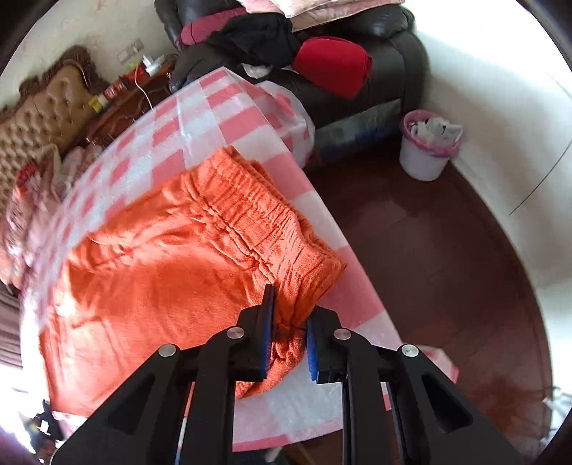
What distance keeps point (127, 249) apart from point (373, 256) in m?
0.753

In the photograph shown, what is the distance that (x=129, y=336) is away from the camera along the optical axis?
0.522ft

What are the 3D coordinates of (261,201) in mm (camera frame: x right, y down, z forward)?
(-17, -24, 143)

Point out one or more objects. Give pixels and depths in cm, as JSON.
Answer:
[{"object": "white bin", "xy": [427, 150], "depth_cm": 62.6}, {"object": "pants", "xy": [172, 272], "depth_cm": 16.7}]

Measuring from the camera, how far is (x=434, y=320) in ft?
2.035

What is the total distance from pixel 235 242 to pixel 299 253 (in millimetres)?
57

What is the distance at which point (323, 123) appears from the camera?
636 mm

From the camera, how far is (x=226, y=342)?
0.225 ft

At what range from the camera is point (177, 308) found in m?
0.155

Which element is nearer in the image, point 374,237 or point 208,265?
point 208,265

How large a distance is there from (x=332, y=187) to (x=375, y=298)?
31.92 inches

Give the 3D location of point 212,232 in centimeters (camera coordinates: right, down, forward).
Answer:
(-5.6, -0.4, 15.8)

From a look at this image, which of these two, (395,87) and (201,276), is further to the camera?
(395,87)

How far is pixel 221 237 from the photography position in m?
0.154

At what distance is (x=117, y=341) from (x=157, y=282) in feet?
0.313

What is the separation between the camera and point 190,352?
6.8cm

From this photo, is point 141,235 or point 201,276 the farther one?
point 141,235

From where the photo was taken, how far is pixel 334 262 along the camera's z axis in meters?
0.108
